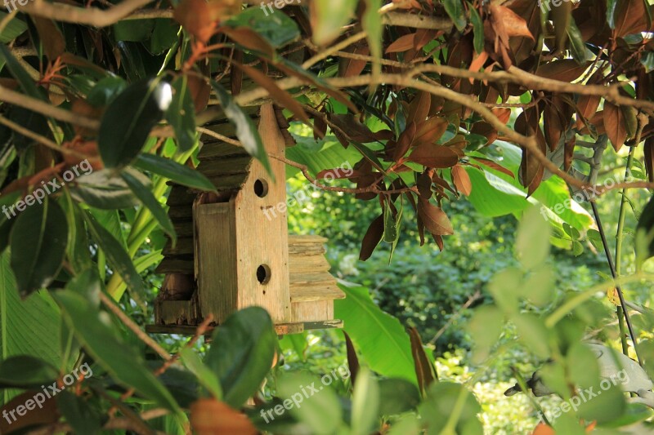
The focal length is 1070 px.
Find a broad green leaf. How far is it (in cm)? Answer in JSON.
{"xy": [111, 348], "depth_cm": 108.5}
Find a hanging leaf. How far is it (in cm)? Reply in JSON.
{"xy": [242, 353], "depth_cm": 123.8}
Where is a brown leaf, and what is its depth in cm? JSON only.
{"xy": [275, 91], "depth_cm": 125.5}
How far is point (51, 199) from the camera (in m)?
1.399
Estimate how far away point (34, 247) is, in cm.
136.0
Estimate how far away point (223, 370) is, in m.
1.223
